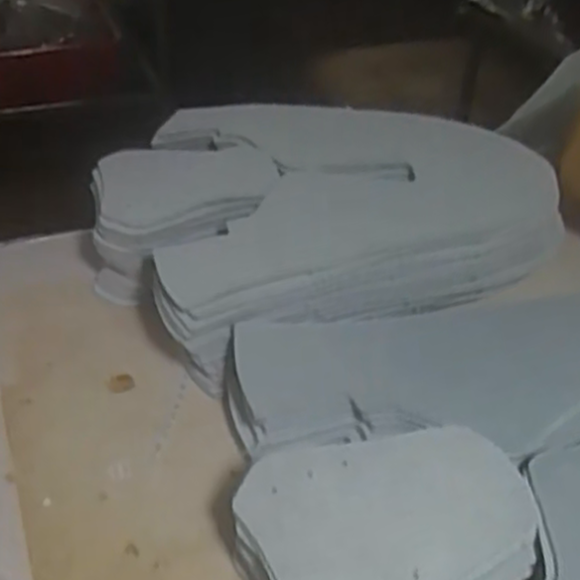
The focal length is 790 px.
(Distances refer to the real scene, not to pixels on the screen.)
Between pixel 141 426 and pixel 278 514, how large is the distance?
0.357 ft

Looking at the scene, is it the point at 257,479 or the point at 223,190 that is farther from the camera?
the point at 223,190

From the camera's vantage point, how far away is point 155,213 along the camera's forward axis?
44.9 cm

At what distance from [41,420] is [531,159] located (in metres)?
0.331

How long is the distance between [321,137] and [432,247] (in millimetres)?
121

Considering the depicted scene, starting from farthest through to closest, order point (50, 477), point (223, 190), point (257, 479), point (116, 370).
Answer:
1. point (223, 190)
2. point (116, 370)
3. point (50, 477)
4. point (257, 479)

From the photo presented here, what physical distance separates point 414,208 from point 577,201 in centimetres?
12.3

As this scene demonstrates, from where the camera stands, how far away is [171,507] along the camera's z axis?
35.7 centimetres

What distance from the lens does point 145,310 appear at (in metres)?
0.456

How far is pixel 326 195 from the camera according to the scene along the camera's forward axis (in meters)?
0.467

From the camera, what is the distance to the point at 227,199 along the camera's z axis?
1.509ft

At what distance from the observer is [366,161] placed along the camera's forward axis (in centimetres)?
50.5

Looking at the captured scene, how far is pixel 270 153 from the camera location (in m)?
0.494

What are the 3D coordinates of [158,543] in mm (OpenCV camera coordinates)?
(-58, 112, 342)

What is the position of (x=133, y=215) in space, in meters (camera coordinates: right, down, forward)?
(-0.089, -0.042, 0.445)

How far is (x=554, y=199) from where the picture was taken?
0.485 m

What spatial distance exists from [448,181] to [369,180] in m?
0.048

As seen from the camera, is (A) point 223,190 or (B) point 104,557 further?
(A) point 223,190

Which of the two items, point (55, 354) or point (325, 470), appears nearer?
point (325, 470)

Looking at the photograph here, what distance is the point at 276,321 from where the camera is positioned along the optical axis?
1.338ft

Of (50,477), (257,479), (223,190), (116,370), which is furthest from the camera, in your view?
(223,190)

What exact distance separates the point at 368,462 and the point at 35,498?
15.3cm

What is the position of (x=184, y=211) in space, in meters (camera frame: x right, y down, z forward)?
(-0.061, -0.045, 0.452)
